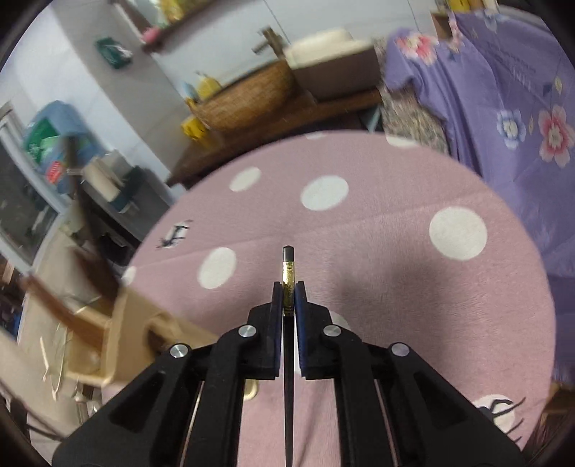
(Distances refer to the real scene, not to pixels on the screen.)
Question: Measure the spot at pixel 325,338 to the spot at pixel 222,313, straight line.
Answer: 215 mm

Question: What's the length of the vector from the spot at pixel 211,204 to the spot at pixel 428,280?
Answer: 404 mm

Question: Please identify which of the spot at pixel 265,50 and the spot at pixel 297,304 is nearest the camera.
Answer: the spot at pixel 297,304

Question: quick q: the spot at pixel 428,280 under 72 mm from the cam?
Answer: no

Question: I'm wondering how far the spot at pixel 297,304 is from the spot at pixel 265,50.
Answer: 1030 mm

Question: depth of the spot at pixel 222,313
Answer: 260 mm

